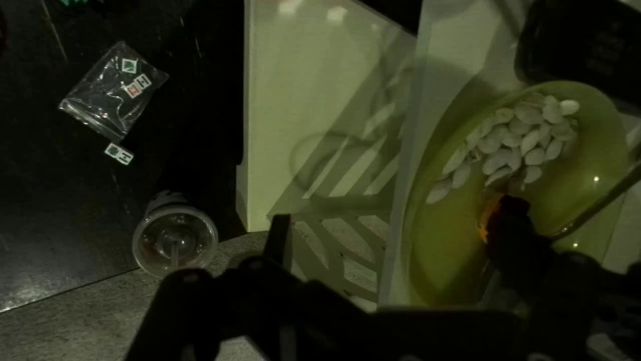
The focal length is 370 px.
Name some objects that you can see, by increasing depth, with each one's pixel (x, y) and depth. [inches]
1. white pumpkin seed: [456, 159], 8.0 in
2. white pumpkin seed: [472, 140], 8.0 in
3. white pumpkin seed: [486, 126], 8.1 in
4. white pumpkin seed: [503, 116], 8.2 in
5. white pumpkin seed: [441, 188], 8.3 in
6. white pumpkin seed: [488, 145], 8.4 in
7. white pumpkin seed: [460, 176], 8.4 in
8. white pumpkin seed: [516, 126], 8.5 in
9. white pumpkin seed: [529, 114], 8.5 in
10. white pumpkin seed: [501, 157], 8.7 in
11. white pumpkin seed: [552, 112], 8.8 in
12. white pumpkin seed: [529, 141], 8.8 in
13. white pumpkin seed: [503, 172], 8.9 in
14. white pumpkin seed: [568, 107], 9.0 in
15. white pumpkin seed: [515, 162], 9.0 in
16. white pumpkin seed: [536, 156], 9.2 in
17. white pumpkin seed: [532, 173], 9.4 in
18. yellow-green plate: [446, 259], 9.4 in
19. white pumpkin seed: [554, 150], 9.4 in
20. clear plastic zip bag: [110, 98], 19.4 in

